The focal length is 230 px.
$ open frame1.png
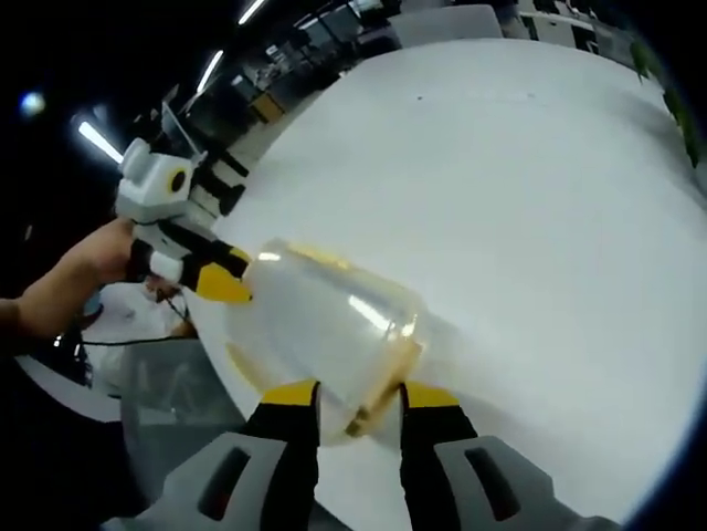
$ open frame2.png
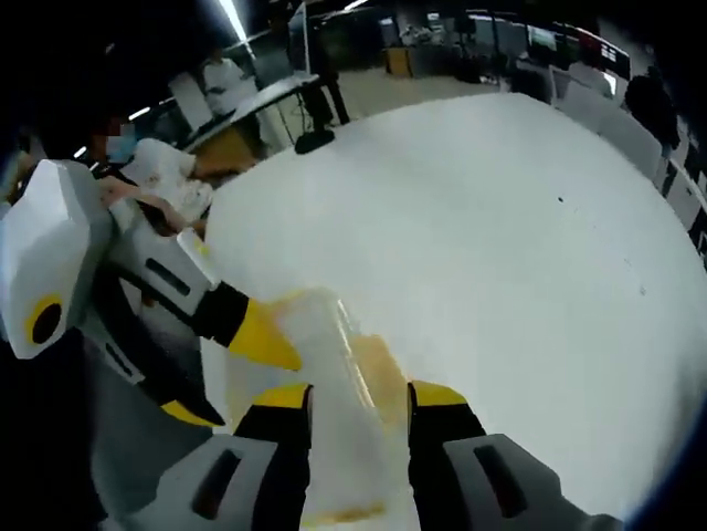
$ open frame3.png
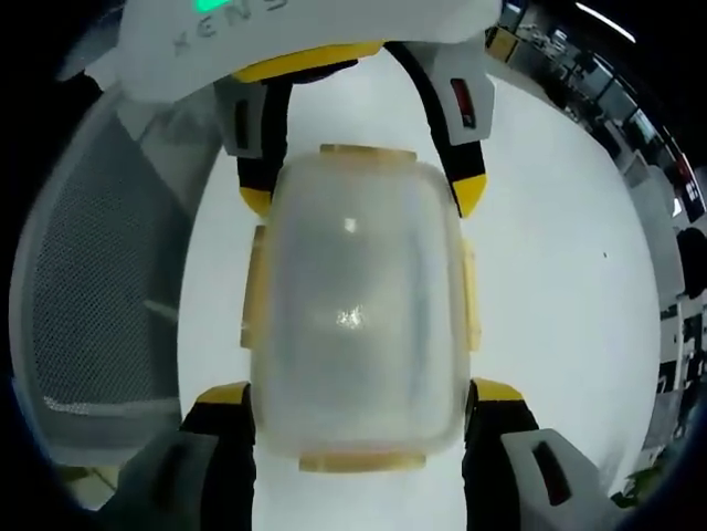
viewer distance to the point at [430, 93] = 7.4 cm
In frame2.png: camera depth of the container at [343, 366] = 22.1 cm
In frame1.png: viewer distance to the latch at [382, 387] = 12.8 cm
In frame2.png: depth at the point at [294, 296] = 27.8 cm
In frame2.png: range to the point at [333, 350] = 23.2 cm
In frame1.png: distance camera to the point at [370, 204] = 28.4 cm
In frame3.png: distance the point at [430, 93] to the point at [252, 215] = 18.0 cm
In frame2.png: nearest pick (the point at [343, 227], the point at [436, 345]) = The point at [436, 345]
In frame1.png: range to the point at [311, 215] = 34.0 cm
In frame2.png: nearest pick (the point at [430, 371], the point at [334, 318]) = The point at [430, 371]
